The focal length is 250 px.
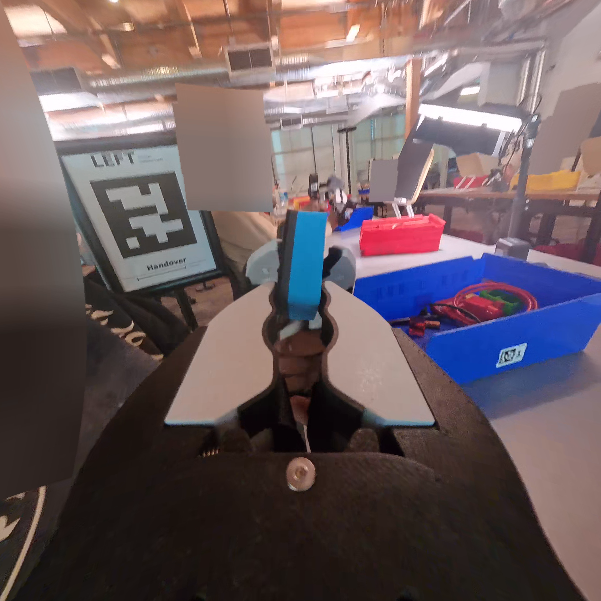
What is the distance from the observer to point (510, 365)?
1.145 feet

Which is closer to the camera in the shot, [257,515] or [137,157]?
[257,515]

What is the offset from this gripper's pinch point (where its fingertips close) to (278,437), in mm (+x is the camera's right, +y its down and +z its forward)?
(-25, 164, 142)

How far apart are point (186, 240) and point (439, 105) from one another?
0.82 meters

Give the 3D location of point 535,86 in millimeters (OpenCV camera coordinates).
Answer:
(3972, -3618, 4264)

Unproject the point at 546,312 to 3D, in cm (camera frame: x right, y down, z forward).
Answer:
(29.8, 1.4, 30.6)

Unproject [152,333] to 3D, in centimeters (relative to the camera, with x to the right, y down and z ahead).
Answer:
(-21.0, 4.6, 35.8)

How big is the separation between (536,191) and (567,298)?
2.10 metres

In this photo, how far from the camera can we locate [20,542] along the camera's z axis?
15.6 cm

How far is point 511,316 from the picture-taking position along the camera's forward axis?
29.8 centimetres

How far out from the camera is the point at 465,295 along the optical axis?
19.60 inches

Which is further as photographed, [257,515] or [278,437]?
[278,437]

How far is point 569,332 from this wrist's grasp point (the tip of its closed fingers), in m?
0.41

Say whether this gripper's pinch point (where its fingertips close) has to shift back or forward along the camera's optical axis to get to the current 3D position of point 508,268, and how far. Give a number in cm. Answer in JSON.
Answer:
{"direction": "forward", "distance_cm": 32.4}

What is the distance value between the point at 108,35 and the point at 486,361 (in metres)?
5.70

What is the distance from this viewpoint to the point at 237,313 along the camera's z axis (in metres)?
0.10

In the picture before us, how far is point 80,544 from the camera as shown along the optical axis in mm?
44

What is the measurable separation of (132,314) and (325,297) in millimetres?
345

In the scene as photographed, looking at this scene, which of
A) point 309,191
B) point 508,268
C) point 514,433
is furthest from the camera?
point 309,191

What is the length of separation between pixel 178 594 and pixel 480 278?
62.9cm

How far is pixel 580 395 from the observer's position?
1.006ft

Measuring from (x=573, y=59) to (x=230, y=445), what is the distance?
6.63 metres

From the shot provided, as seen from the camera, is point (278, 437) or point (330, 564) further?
point (278, 437)

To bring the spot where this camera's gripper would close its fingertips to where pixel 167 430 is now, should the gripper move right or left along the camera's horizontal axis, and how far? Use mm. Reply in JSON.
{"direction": "left", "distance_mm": 32}

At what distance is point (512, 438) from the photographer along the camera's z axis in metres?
0.27

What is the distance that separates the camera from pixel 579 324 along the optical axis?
335 mm

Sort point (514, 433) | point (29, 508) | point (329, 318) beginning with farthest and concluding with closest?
point (514, 433), point (29, 508), point (329, 318)
